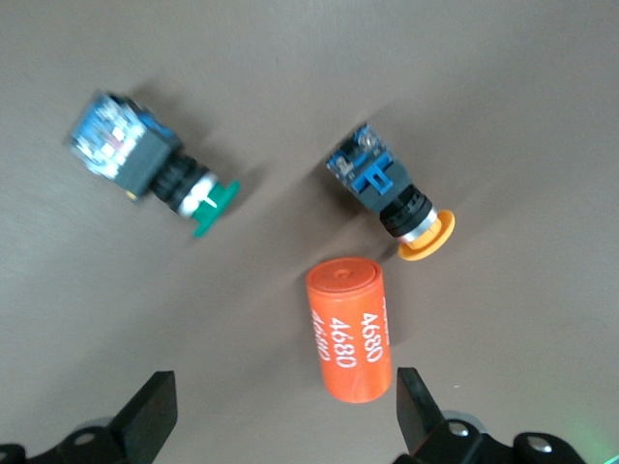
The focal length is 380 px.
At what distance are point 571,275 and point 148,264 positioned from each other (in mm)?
290

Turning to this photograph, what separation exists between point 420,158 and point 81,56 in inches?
7.48

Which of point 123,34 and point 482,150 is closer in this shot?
point 123,34

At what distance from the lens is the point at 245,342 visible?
9.91 inches

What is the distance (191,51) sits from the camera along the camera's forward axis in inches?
7.53

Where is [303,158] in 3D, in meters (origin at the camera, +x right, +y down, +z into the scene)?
(-0.005, -0.045, 0.217)

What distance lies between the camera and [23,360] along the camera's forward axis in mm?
234

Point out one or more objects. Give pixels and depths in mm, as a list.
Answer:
- yellow-capped button [392,193]: 195 mm
- green-capped button [150,164]: 185 mm
- orange cylinder [349,330]: 210 mm

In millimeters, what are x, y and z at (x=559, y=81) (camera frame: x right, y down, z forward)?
(147, -92, 221)

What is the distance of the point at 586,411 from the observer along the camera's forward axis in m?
0.32

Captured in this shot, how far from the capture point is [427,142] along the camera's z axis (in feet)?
0.73

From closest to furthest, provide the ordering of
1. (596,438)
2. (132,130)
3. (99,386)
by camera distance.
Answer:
(132,130) < (99,386) < (596,438)

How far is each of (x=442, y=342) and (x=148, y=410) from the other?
0.21m

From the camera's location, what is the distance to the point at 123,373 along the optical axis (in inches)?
9.73

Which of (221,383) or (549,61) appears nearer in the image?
(549,61)

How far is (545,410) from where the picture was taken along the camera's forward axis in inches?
12.24

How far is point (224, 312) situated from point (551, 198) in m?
0.23

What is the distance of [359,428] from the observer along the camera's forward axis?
0.952ft
